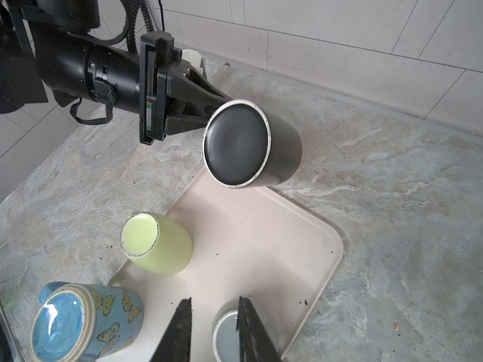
Is the black mug seen at 248,144 located at the right of the gripper, in this picture?
(1) No
(2) Yes
Answer:
2
Along the approach direction, how far must the gripper still advance to reach the black mug seen at 248,144?
(1) 10.3 inches
(2) 5.1 inches
Answer:
2
how far do the fingers have to go forward to get to the tray seen at 264,244
(1) 7.7 inches
(2) 3.5 inches
Answer:
1
Q: lateral offset of the tray seen at 264,244 from the end effector's fingertips.
(1) right 3.3 inches
(2) left 3.3 inches
Answer:
1
The black mug seen at 248,144 - up or down from the gripper axis in the wrist image?
(1) up
(2) down
Answer:
1
